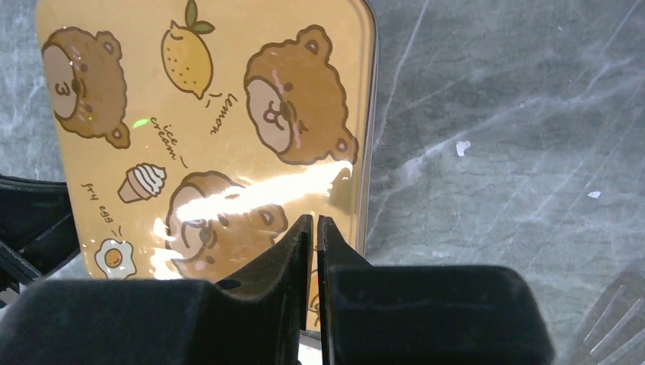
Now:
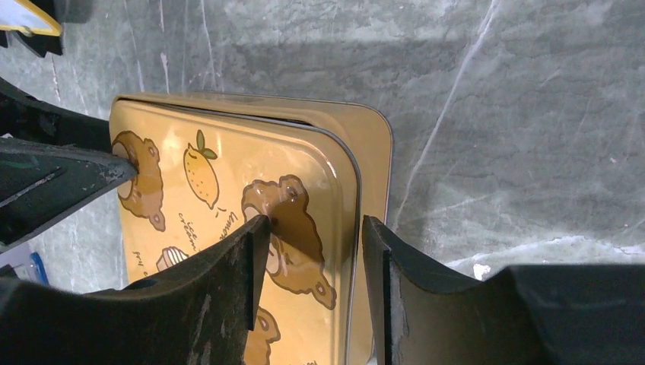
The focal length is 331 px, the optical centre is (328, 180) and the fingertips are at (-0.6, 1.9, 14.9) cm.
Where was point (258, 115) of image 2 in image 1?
out of view
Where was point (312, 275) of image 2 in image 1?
[333, 133]
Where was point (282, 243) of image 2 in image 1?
[296, 110]
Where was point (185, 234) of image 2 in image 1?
[161, 142]
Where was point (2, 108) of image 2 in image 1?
out of view
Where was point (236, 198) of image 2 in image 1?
[236, 75]
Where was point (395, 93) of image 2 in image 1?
out of view
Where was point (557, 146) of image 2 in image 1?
[519, 23]
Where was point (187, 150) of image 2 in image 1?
[169, 31]
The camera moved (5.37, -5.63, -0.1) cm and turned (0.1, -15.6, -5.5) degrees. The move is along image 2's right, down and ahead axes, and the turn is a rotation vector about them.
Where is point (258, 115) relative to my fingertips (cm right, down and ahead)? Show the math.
Match in image 1: out of view, so can't triangulate
Estimated depth ~ 15.0 cm
Right of the camera = (x - centre x) * depth / focal length = (258 - 328) * 15.0 / 331 = -3.2 cm
Down from the camera = (y - centre y) * depth / focal length = (115 - 180) * 15.0 / 331 = -2.9 cm
Offset = (right, down, depth) - fingertips = (-3.2, -2.9, 15.0) - (-0.6, 1.9, 14.9) = (-2.6, -4.8, 0.1) cm
Between the fingers? no
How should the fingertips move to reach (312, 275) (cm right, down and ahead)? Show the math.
Match in image 1: (333, 133)
Lens distortion: small
Corrected for the turn = (333, 133) rotated by (-0.1, 15.6, 5.5) degrees = (430, 137)
Disparity in y = 137 - 275 = -138 px
Pixels from centre = 137 - 180 = -43 px
Depth = (focal length * move down - pixels from centre * move ahead) / disparity = (331 * (-5.63) - (-43) * (-0.1)) / (-138) = (-1863.53 - 4.3) / (-138) = -1867.83 / (-138) = 13.5 cm
Right of the camera = (x - centre x) * depth / focal length = (312 - 328) * 13.5 / 331 = -0.7 cm
Down from the camera = (y - centre y) * depth / focal length = (275 - 180) * 13.5 / 331 = 3.9 cm
Offset = (right, down, depth) - fingertips = (-0.7, 3.9, 13.5) - (-0.6, 1.9, 14.9) = (-0.1, 2.0, -1.4) cm
Between the fingers? yes
